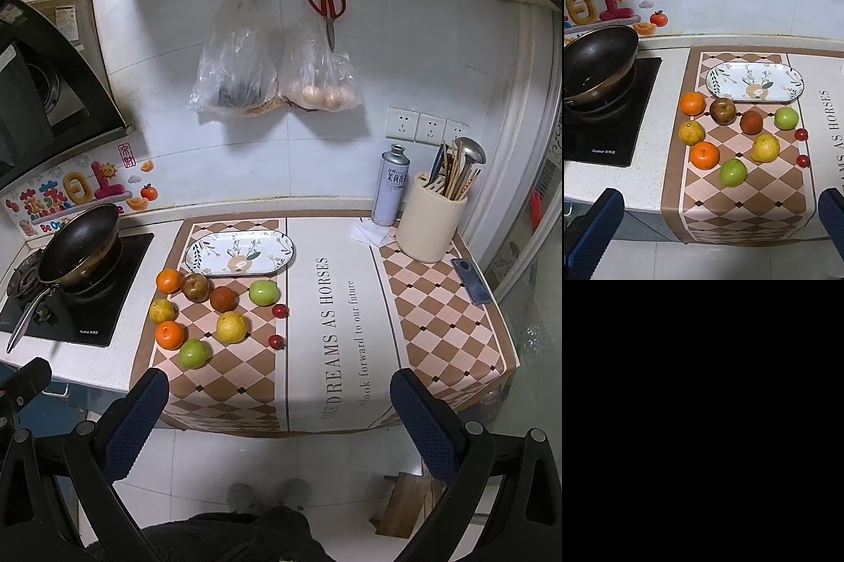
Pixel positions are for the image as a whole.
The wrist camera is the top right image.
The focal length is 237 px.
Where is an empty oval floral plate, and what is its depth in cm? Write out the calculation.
Pixel: (724, 84)
Endpoints: (706, 82), (803, 81)
Span in pixels = √((803 − 706)² + (82 − 81)²) = 97 px
Real span ≈ 28.4 cm
Depth = focal length × real span ÷ span in pixels = 237 × 28.4 ÷ 97 = 69.4 cm
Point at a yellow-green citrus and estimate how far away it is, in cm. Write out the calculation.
Pixel: (691, 132)
Endpoints: (679, 138), (702, 127)
Span in pixels = √((702 − 679)² + (138 − 127)²) = 25 px
Real span ≈ 6.0 cm
Depth = focal length × real span ÷ span in pixels = 237 × 6.0 ÷ 25 = 56.9 cm
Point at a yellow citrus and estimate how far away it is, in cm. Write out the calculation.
Pixel: (765, 148)
Endpoints: (761, 162), (770, 133)
Span in pixels = √((770 − 761)² + (162 − 133)²) = 30 px
Real span ≈ 6.8 cm
Depth = focal length × real span ÷ span in pixels = 237 × 6.8 ÷ 30 = 53.7 cm
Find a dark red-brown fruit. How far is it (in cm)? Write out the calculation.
Pixel: (751, 122)
Endpoints: (748, 135), (754, 110)
Span in pixels = √((754 − 748)² + (135 − 110)²) = 26 px
Real span ≈ 6.1 cm
Depth = focal length × real span ÷ span in pixels = 237 × 6.1 ÷ 26 = 55.6 cm
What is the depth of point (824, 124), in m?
0.592
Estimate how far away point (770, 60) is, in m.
0.754
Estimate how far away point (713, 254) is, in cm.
107.5
